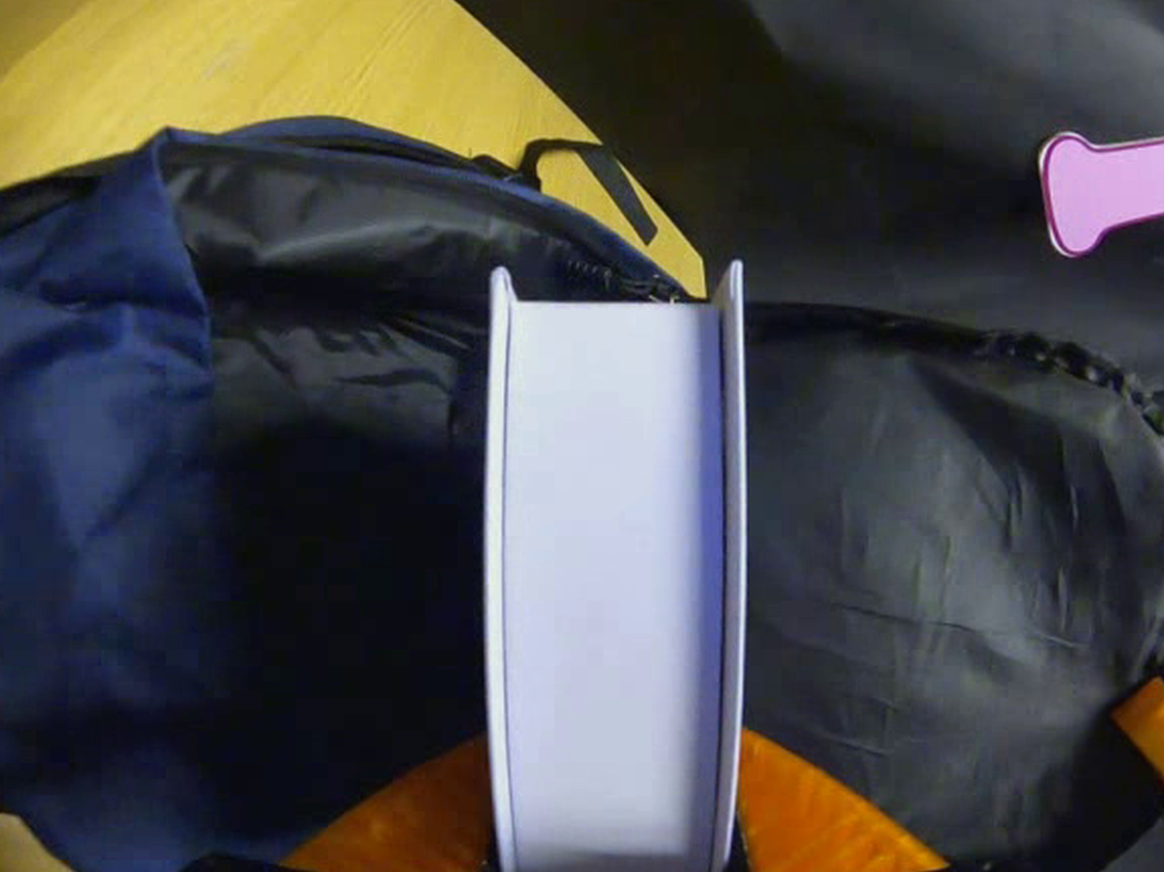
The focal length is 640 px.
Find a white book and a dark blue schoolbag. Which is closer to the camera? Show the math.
White book: pixel (616, 537), depth ≈ 10.0 cm
Dark blue schoolbag: pixel (71, 476), depth ≈ 12.5 cm
Comparison: 10.0 < 12.5
Answer: white book
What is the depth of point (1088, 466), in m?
0.161
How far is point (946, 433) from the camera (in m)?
0.176
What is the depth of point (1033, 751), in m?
0.160
